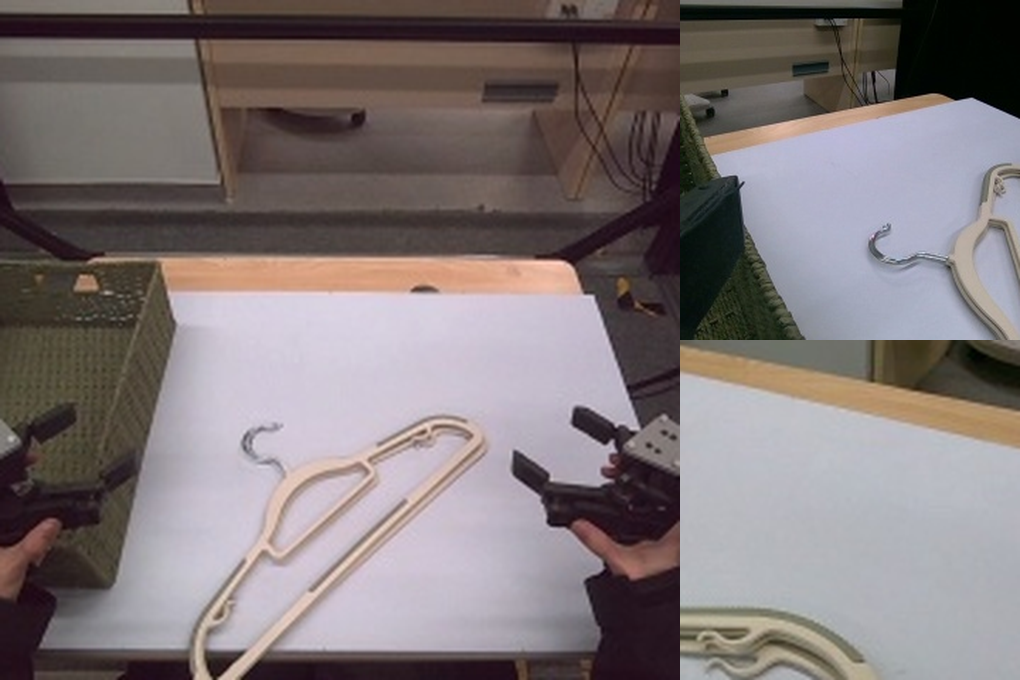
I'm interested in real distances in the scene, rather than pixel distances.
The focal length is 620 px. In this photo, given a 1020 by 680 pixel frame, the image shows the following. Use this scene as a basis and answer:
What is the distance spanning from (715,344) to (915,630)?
154.7cm

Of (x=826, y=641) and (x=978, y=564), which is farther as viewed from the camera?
(x=978, y=564)

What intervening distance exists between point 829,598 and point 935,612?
0.052m

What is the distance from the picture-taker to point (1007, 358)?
187.2cm

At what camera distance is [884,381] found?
5.484 ft

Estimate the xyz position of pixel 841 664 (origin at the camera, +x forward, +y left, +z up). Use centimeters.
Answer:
(28.8, 0.5, -6.9)

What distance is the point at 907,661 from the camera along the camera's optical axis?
0.298 m

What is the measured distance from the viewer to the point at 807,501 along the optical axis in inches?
15.66

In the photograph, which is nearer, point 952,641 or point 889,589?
point 952,641

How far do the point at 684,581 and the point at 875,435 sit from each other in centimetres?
19.7

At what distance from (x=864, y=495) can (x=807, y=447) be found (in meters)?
0.073

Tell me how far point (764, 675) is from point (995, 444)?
254 mm

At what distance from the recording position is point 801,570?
344 millimetres

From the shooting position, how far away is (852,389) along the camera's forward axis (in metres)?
0.568

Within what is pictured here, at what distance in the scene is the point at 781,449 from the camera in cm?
44.7

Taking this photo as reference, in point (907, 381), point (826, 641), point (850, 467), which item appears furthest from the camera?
point (907, 381)

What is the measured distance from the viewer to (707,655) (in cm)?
29.2

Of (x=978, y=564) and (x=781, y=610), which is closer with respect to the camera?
(x=781, y=610)

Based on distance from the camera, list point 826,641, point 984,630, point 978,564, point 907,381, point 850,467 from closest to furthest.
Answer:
1. point 826,641
2. point 984,630
3. point 978,564
4. point 850,467
5. point 907,381

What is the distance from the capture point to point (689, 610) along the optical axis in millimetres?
308

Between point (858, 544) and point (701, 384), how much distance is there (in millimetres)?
256

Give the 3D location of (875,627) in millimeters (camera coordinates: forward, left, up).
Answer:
(314, -11, -57)

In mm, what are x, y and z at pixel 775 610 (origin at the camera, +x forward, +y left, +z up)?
(314, 38, -50)
